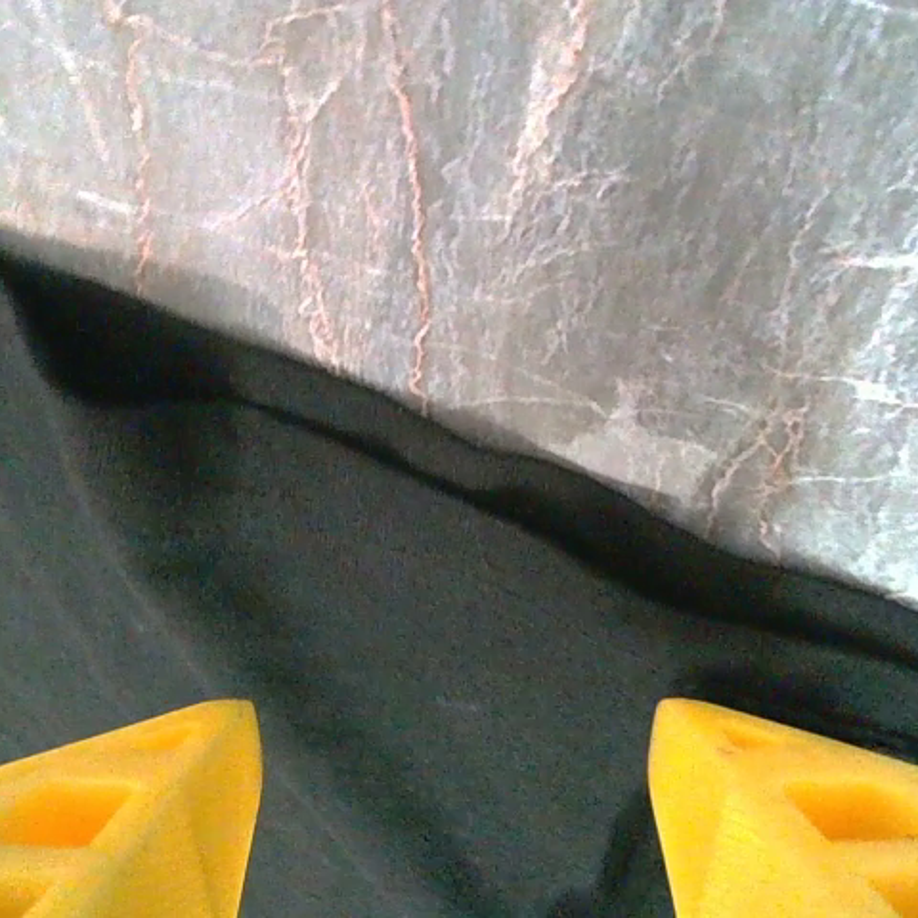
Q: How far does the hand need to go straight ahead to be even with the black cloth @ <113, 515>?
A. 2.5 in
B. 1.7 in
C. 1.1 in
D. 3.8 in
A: B
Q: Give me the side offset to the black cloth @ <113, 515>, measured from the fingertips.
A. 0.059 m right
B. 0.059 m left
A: B
